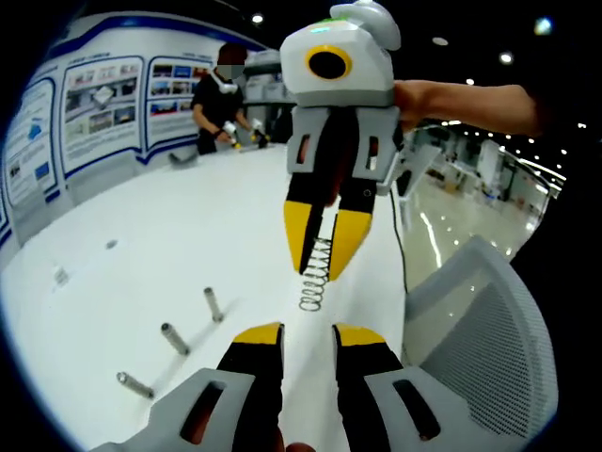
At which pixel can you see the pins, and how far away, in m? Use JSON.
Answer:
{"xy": [175, 336], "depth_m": 0.156}

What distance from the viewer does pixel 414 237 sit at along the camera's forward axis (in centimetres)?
216.9

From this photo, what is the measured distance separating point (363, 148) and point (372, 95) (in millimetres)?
39

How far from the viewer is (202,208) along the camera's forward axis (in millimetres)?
488

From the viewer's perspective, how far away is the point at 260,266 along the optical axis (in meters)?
0.33

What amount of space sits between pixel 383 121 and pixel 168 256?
38.8cm

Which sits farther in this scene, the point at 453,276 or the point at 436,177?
the point at 436,177

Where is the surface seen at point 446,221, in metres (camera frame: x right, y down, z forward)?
(2.341, -0.147, 2.698)

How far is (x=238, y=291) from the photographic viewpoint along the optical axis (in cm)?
27.6

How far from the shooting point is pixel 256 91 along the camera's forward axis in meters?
2.17

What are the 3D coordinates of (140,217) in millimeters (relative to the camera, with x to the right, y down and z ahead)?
(-450, -35, 413)

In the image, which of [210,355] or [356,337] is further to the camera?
[210,355]

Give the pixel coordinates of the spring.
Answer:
(314, 279)

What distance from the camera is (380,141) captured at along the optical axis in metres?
0.12

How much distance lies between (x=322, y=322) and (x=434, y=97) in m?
0.30

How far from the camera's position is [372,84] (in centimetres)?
9.6

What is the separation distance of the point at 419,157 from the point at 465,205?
3925 mm

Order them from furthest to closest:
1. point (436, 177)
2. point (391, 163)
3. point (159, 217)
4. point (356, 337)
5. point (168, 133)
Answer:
1. point (436, 177)
2. point (168, 133)
3. point (159, 217)
4. point (391, 163)
5. point (356, 337)

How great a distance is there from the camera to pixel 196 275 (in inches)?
11.35
